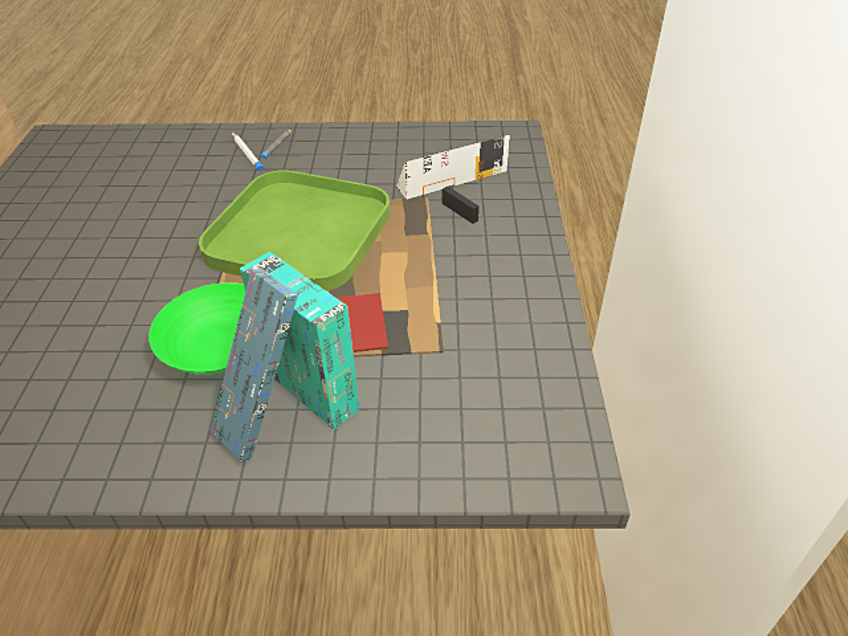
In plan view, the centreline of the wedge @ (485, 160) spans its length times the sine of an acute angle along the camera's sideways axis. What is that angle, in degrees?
65°.

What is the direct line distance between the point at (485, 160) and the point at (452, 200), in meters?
0.092 m.

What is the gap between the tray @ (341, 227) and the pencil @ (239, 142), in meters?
0.047 m.

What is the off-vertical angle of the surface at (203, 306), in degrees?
47°.

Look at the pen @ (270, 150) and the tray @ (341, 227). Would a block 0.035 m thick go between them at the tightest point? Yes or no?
Yes.

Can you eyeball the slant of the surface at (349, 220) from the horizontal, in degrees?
0°.

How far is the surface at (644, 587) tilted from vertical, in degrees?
0°.

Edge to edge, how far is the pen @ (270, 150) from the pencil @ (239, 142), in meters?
0.009 m.

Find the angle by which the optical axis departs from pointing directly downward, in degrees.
47°.

